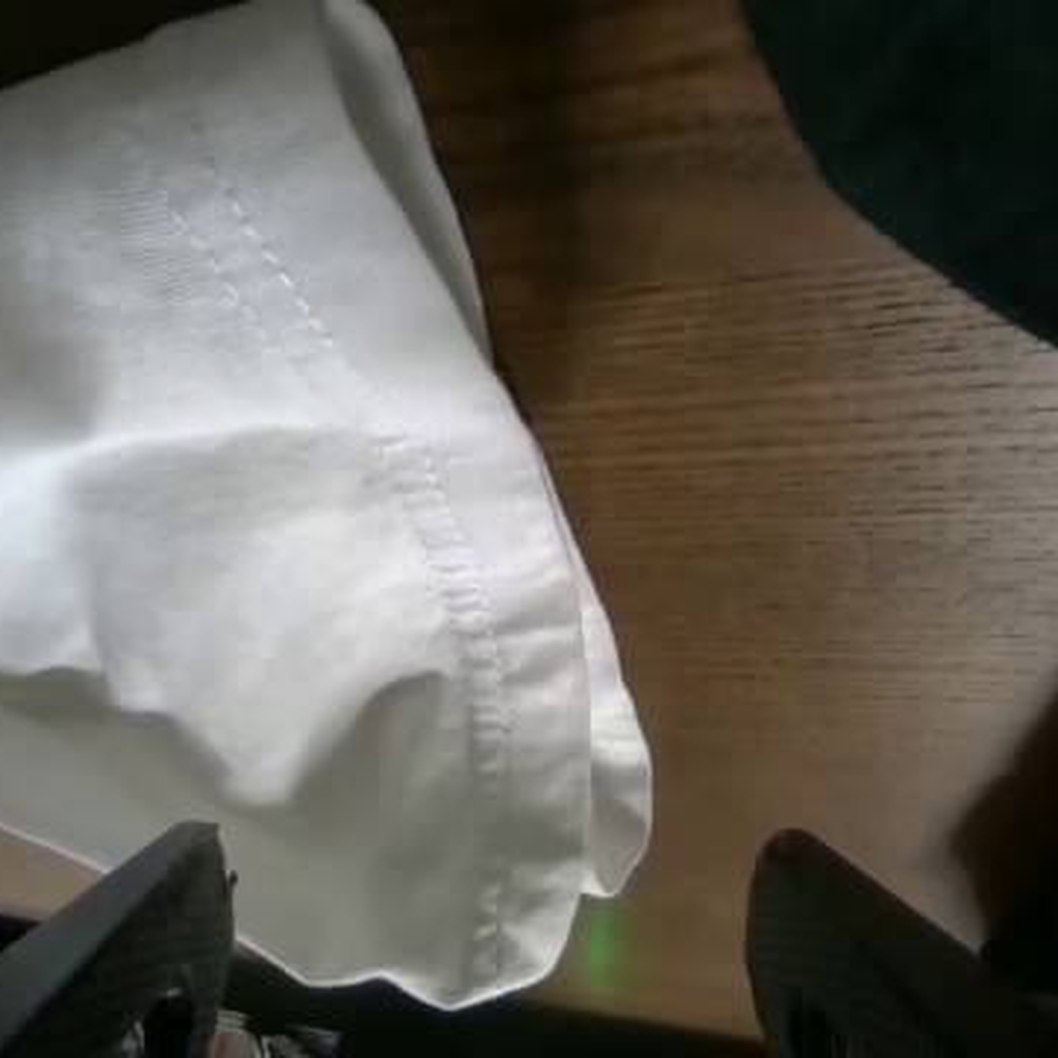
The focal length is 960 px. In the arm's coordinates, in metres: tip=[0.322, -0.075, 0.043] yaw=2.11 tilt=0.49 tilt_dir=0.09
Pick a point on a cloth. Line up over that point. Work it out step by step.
Cloth: pixel (63, 527)
Going straight down, the gripper lands at: (572, 515)
Offset right in the picture ≈ -0.070 m
Offset up in the picture ≈ -0.007 m
Picture right, in the arm's axes = (cos(yaw), sin(yaw)) = (cos(2.11), sin(2.11)) = (-0.513, 0.858)
Picture up, in the arm's axes = (-sin(yaw), cos(yaw)) = (-0.858, -0.513)
Move = offset right × picture right + offset up × picture up = -0.070 × (-0.513, 0.858) + (-0.007) × (-0.858, -0.513) = (0.042, -0.056) m
Target = tip + move = (0.322, -0.075) + (0.042, -0.056) = (0.364, -0.131) m
Distance to move = √(0.042² + (-0.056)²) = 0.070 m
Lined up before moving (within 0.02 m)? 0.070 ≥ 0.02, so no
